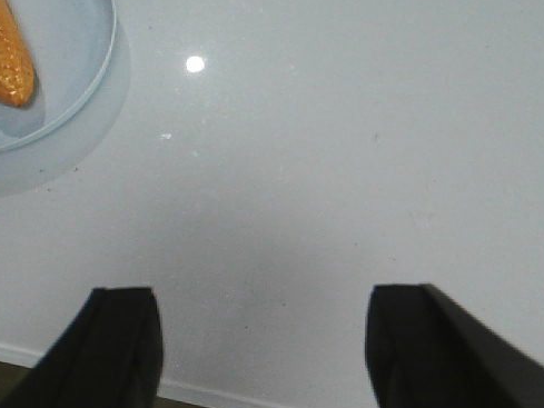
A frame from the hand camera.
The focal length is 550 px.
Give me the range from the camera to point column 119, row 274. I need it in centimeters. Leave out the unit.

33.7

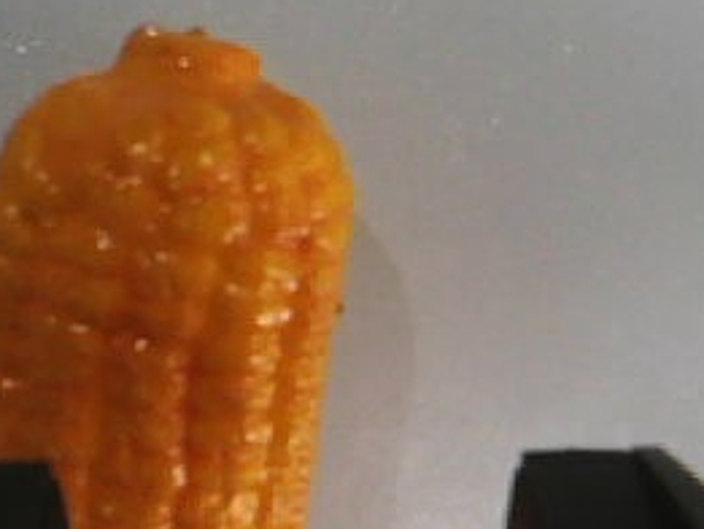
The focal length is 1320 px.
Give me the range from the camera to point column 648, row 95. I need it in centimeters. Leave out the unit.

18.5

